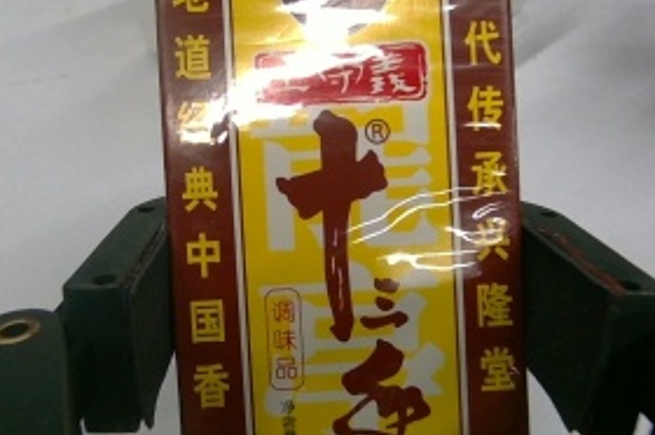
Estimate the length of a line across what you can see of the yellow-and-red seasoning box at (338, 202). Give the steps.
True size ≈ 5.2 cm
Edges: (168, 210), (517, 194)
Size in the image = √((517 - 168)² + (210 - 194)²) = 349 px
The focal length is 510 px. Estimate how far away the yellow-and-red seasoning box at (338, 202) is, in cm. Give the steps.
Depth = focal length · true size / size in the image = 510 · 5.2 / 349 = 7.6 cm
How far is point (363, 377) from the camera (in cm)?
7.6
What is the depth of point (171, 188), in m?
0.076
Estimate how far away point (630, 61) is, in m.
0.292
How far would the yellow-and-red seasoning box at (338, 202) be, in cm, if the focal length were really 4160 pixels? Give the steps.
Depth = focal length · true size / size in the image = 4160 · 5.2 / 349 = 62.0 cm
